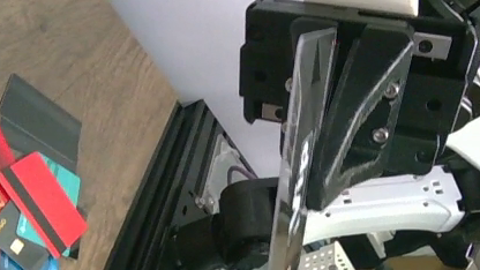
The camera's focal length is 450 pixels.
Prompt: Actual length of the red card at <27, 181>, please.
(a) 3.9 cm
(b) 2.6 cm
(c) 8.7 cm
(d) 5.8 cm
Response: c

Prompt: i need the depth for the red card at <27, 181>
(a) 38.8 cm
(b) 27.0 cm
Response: a

